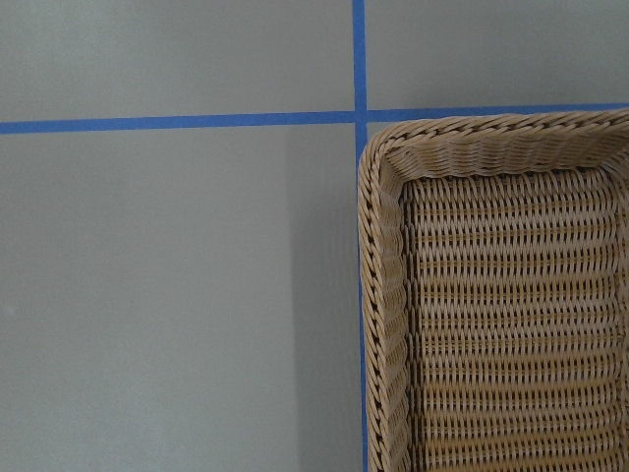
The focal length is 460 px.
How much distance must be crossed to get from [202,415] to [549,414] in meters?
0.28

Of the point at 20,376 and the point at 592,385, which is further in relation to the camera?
the point at 20,376

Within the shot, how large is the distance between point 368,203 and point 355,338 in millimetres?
127

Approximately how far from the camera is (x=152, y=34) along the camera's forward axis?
385 millimetres

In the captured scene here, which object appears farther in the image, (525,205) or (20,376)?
(20,376)

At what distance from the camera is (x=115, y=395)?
387mm

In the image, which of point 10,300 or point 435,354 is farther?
point 10,300

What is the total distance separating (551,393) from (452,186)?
0.590 feet

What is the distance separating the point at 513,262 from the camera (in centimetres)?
35.6

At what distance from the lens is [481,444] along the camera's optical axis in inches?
14.02

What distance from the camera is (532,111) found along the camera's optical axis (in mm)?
376

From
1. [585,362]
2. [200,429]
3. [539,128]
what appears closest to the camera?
[539,128]

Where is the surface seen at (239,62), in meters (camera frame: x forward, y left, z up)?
(0.384, 0.063, 0.148)

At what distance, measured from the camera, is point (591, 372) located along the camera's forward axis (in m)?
0.35

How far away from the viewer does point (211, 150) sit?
0.39 meters

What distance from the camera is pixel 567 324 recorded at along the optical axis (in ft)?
1.17

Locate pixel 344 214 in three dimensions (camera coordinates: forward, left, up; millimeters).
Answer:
(381, -25, 19)

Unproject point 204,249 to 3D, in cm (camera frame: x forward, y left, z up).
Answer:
(38.5, 9.2, -1.0)

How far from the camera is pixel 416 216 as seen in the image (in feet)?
1.18

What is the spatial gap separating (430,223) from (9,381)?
38.0 cm

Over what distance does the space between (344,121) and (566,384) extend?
0.27 meters

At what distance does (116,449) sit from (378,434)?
0.755 feet

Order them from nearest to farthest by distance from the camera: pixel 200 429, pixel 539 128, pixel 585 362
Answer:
pixel 539 128 → pixel 585 362 → pixel 200 429
